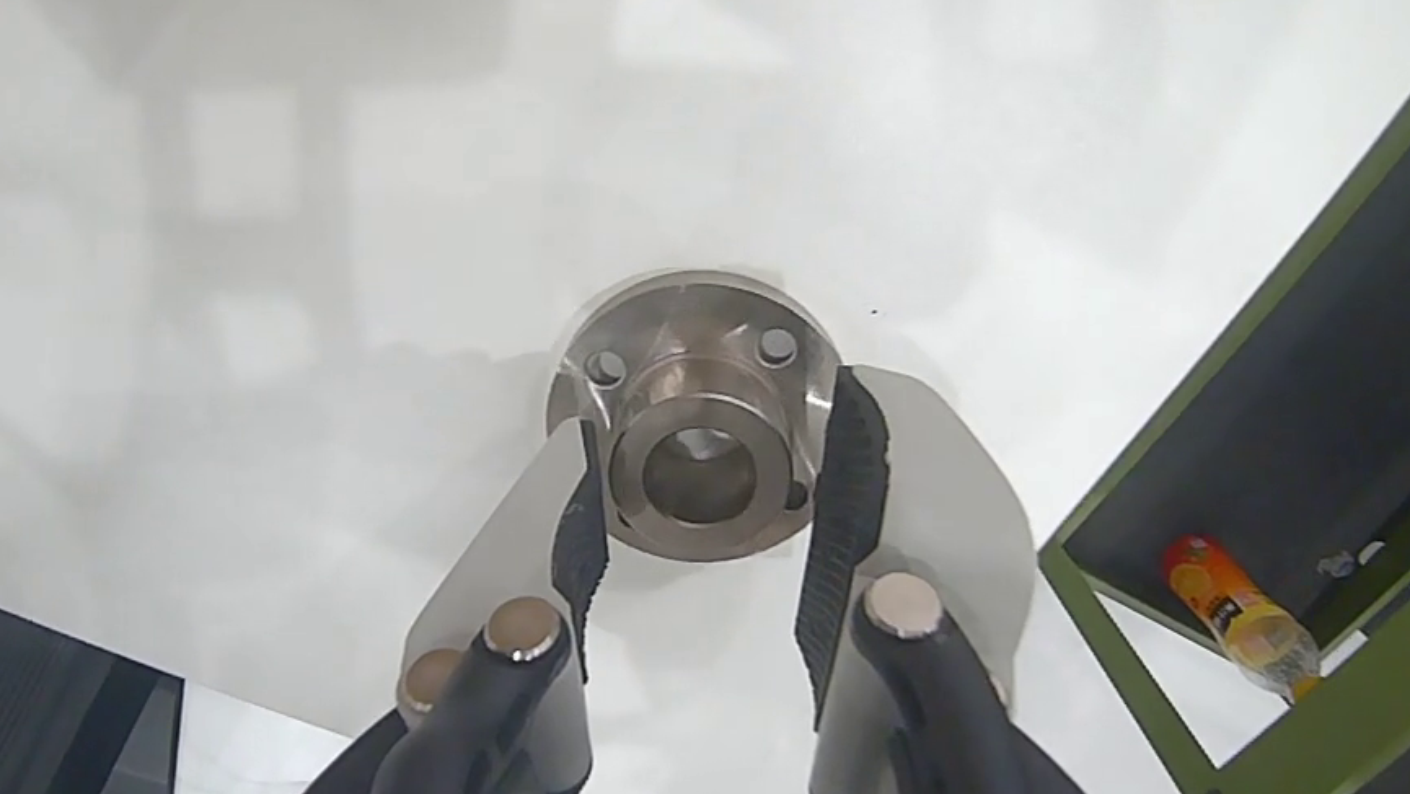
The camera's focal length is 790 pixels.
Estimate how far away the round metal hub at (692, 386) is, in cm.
13.3
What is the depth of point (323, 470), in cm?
15.3
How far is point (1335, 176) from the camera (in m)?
0.12
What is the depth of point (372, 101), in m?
0.12
